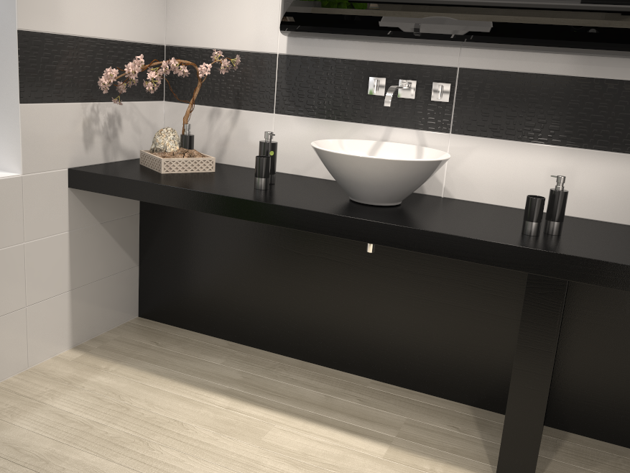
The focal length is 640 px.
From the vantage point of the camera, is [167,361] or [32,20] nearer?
[32,20]

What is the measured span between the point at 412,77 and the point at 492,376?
1.31 m

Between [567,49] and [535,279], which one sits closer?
[535,279]

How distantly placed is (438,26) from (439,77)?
27 cm

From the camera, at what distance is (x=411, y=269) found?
8.92 ft

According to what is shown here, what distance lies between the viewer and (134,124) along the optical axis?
10.2 ft

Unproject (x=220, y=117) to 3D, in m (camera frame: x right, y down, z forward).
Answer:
(-0.47, -0.59, 3.17)

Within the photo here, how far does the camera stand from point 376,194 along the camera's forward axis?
2.43m

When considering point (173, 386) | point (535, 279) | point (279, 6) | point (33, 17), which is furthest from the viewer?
point (279, 6)

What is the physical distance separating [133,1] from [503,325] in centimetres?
220

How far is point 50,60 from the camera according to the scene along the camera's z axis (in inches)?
102

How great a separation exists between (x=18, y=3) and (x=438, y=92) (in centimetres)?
168

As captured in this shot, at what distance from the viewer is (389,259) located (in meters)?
2.75

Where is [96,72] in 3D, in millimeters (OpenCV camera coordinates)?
(-966, -724, 2827)

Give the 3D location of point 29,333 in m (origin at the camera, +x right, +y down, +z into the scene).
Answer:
(-1.21, 0.41, 2.75)

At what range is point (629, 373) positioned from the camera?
2.44 metres

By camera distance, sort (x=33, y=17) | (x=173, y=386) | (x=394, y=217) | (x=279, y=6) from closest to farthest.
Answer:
(x=394, y=217)
(x=33, y=17)
(x=173, y=386)
(x=279, y=6)

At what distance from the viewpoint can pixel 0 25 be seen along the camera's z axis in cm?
245

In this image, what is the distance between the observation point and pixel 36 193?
8.70ft

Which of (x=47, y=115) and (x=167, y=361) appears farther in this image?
(x=167, y=361)

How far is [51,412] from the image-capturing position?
2469 millimetres

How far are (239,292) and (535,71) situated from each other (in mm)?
1670

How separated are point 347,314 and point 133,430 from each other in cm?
102
